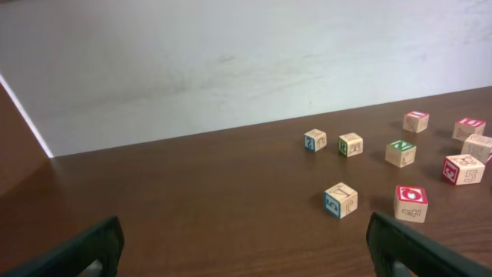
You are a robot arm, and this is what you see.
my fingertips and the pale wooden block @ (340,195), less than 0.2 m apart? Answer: No
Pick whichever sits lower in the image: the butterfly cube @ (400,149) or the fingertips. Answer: The fingertips are lower in the image.
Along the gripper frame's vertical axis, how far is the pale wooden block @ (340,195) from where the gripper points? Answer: It's 0.13 m down in the gripper's frame.
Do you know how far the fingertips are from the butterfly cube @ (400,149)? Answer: Distance from the fingertips to the butterfly cube @ (400,149): 0.38 m.
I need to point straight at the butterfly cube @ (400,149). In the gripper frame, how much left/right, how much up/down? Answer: Shift 0.24 m right and 0.11 m down.
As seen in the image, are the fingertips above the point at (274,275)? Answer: Yes.
